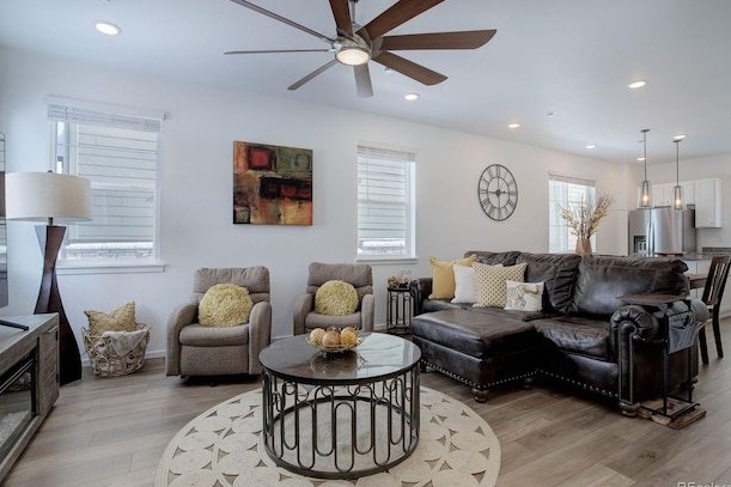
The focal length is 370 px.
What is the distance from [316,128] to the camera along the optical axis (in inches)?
170

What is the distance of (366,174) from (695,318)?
3456 mm

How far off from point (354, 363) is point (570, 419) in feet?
4.92

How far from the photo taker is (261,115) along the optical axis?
13.3 feet

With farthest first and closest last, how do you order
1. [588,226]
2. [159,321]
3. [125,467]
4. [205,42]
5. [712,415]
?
[588,226], [159,321], [205,42], [712,415], [125,467]

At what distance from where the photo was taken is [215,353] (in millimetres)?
2900

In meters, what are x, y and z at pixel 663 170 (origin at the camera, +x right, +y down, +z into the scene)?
(5.97, -1.46, 7.26)

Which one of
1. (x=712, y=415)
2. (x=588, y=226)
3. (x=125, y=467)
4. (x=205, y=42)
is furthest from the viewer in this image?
(x=588, y=226)

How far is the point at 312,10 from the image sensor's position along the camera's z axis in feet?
8.27

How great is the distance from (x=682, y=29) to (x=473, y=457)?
3.36 meters

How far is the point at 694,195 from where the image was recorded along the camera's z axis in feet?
21.9

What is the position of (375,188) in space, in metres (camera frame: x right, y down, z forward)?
(0.13, -0.71, 4.73)

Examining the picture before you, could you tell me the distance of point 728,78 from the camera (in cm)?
351

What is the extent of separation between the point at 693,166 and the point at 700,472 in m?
7.32

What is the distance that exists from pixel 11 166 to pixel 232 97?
1.96 meters

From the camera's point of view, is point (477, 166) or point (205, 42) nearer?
point (205, 42)

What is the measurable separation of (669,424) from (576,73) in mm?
2974

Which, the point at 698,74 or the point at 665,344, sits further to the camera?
the point at 698,74

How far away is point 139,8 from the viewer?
2.53 metres

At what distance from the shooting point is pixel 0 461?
5.79ft

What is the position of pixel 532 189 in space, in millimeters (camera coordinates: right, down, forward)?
(2787, -894, 6073)

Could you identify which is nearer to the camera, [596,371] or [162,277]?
[596,371]

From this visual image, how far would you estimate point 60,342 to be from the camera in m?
2.93
